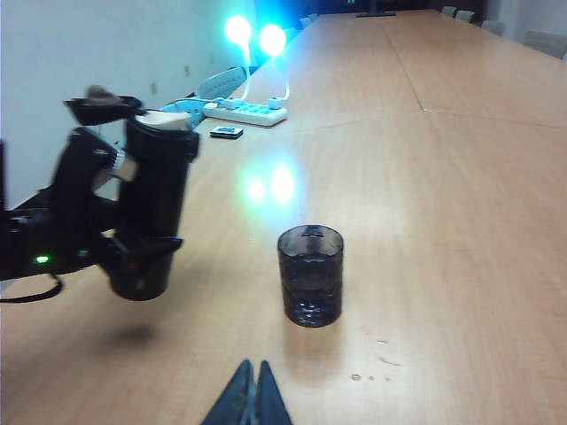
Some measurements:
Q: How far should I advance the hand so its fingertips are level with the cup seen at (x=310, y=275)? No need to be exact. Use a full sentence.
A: To be level with the cup seen at (x=310, y=275), the gripper must still advance 0.28 m.
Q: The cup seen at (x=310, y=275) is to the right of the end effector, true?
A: Yes
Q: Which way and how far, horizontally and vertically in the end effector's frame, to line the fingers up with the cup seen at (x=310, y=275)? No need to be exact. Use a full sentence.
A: Aligning the claw with the cup seen at (x=310, y=275) in the gripper's frame takes 0.03 m to the right and 0.21 m down.
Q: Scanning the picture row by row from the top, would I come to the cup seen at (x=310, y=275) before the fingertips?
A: Yes.
